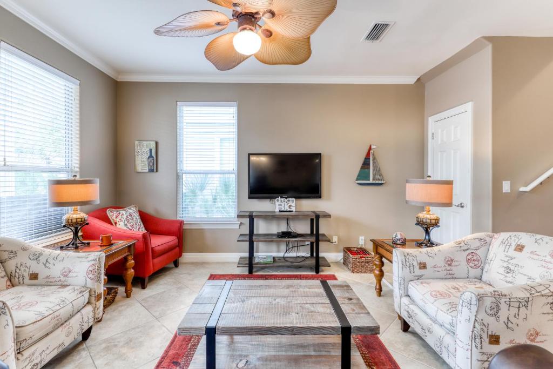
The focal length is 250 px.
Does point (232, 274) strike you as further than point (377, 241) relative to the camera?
Yes

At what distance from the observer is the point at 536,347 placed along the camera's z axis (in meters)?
0.85

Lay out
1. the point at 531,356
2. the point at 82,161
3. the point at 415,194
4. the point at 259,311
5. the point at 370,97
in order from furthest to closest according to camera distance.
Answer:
the point at 370,97
the point at 82,161
the point at 415,194
the point at 259,311
the point at 531,356

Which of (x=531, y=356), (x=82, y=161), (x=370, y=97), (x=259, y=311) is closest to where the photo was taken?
(x=531, y=356)

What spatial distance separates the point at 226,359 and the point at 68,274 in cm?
128

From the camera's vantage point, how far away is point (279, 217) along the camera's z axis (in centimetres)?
321

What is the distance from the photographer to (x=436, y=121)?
3.38 metres

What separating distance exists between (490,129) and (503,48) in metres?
0.81

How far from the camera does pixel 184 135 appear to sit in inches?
140

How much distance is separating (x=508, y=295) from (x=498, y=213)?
1.71 metres

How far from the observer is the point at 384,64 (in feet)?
10.3

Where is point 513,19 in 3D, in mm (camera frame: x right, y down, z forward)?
(2121, -1480, 2236)

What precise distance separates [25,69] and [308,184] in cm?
313

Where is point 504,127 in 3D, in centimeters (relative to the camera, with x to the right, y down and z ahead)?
(229, -58, 251)

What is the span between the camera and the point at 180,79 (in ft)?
11.5

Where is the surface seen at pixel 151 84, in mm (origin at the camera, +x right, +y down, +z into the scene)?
(-1756, -1404, 3508)

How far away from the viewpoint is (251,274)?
3.06 meters

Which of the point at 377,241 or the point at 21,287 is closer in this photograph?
the point at 21,287

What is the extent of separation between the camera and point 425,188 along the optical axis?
7.33ft

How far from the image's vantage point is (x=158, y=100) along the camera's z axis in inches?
138

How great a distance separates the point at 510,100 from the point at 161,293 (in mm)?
4067

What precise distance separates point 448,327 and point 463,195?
76.9 inches
